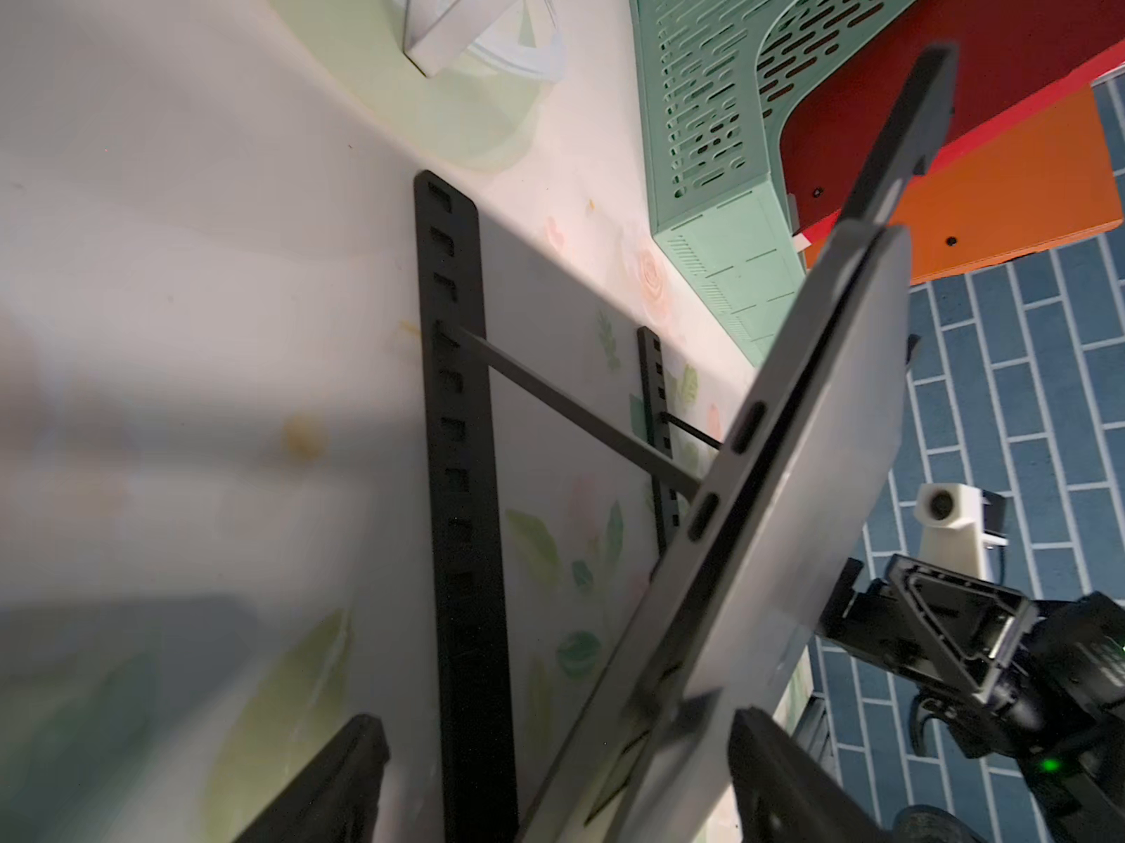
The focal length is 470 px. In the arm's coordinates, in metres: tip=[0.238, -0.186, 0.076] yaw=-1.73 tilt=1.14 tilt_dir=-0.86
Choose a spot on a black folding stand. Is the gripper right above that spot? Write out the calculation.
Black folding stand: at (457, 353)
Spot straight below the gripper: (355, 685)
Offset right in the image ≈ 0.023 m
Offset up in the image ≈ 0.106 m
Image right, in the arm's axes = (cos(yaw), sin(yaw)) = (cos(-1.73), sin(-1.73)) = (-0.159, -0.987)
Image up, in the arm's axes = (-sin(yaw), cos(yaw)) = (0.987, -0.159)
Move = offset right × image right + offset up × image up = 0.023 × (-0.159, -0.987) + 0.106 × (0.987, -0.159) = (0.101, -0.040) m
Goal = tip + move = (0.238, -0.186) + (0.101, -0.040) = (0.339, -0.226) m
Distance to move = √(0.101² + (-0.040)²) = 0.109 m
Lined up (within 0.02 m)? 0.109 ≥ 0.02, so no
